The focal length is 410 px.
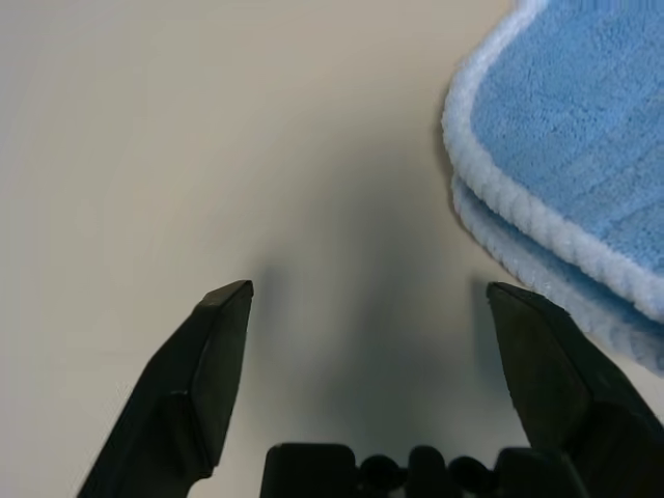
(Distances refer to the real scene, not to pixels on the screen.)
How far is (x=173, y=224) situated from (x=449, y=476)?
0.157m

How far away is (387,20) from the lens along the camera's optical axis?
15.7 cm

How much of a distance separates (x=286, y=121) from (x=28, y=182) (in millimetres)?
151

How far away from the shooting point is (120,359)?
186mm

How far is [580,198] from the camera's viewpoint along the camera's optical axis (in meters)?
0.122

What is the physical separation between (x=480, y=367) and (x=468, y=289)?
0.026 metres

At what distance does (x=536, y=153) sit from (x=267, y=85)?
0.110 metres

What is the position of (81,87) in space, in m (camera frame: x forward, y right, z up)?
(0.207, -0.130, 0.087)

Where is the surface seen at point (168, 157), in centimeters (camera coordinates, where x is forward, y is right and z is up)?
(18.6, -7.6, 4.5)

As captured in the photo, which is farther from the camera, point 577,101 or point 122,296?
point 122,296

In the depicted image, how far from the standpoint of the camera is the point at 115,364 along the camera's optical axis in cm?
18.6

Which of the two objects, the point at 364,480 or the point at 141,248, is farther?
the point at 141,248

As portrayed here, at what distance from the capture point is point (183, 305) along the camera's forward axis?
0.580 ft

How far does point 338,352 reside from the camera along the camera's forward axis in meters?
0.153

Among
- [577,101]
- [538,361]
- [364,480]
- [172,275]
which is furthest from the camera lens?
[172,275]

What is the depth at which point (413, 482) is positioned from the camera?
61 mm

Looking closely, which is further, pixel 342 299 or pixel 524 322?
pixel 342 299

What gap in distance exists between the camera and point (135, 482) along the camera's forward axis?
0.062 meters

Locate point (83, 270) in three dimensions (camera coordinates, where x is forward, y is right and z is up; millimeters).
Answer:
(197, -122, -7)

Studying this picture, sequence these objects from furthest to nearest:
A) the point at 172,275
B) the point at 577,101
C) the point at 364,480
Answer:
the point at 172,275
the point at 577,101
the point at 364,480

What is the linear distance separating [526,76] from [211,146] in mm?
127

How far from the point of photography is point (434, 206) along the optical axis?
146mm

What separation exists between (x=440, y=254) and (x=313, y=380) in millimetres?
67
